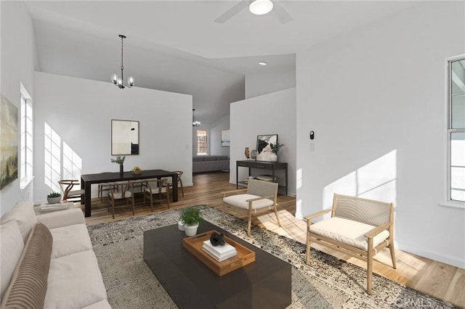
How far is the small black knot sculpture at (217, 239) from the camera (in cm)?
200.4
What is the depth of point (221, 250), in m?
1.93
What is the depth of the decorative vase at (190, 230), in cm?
243.2
